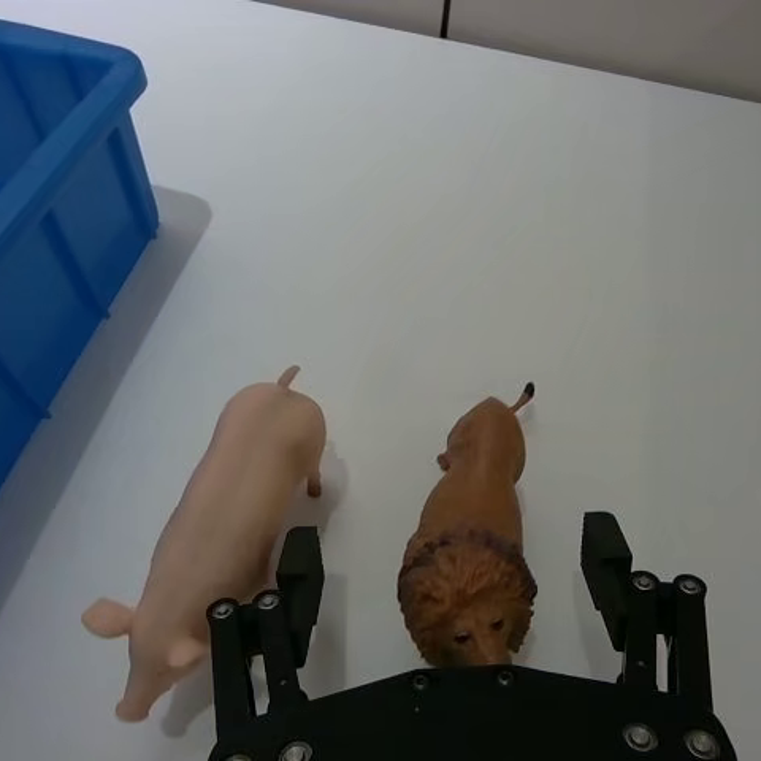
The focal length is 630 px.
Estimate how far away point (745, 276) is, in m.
0.307
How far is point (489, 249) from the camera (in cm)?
29.7
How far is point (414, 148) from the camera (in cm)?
33.5
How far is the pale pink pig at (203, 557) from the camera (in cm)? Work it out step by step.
Real span ~ 8.2 cm
Opposite edges: (130, 665), (311, 399)
Span in the image = sqrt((311 - 130)**2 + (665 - 399)**2) = 322 px
Depth = focal length * real span / span in the image = 630 * 8.2 / 322 = 16.0 cm
